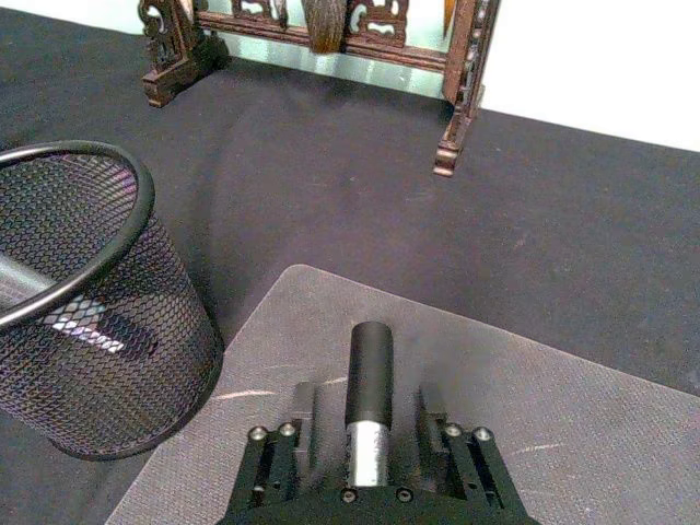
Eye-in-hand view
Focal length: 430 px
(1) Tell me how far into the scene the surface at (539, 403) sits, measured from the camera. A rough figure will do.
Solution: 19 centimetres
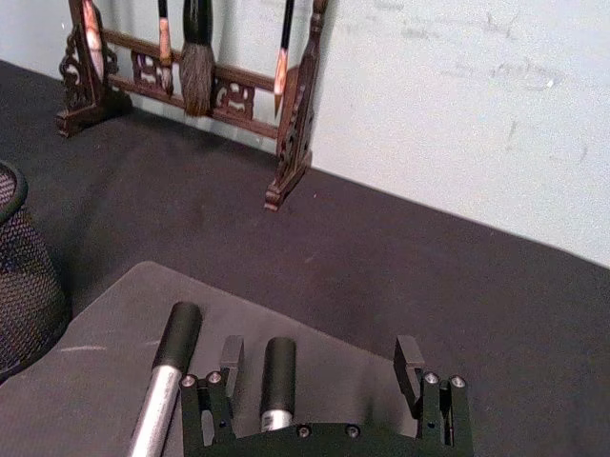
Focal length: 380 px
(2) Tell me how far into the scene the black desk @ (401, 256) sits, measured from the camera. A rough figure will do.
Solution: 34 centimetres
